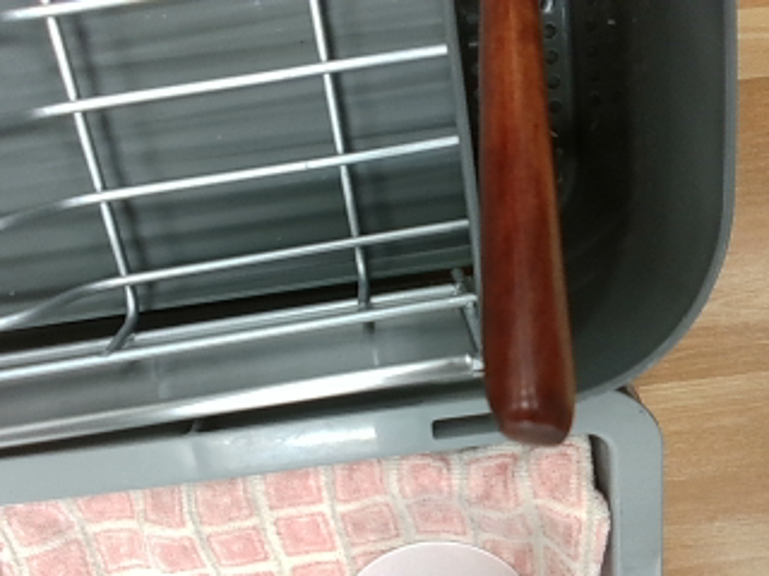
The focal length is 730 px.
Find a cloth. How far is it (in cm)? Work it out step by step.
Pixel: (527, 505)
Edge pixels: (22, 506), (604, 506)
Span in the image = 604 - 22 = 582 px
Physical span ≈ 18.4 cm
Depth = focal length · physical span / span in the image = 730 · 18.4 / 582 = 23.1 cm
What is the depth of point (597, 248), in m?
0.222
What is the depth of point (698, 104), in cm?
16.0
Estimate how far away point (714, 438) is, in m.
0.355
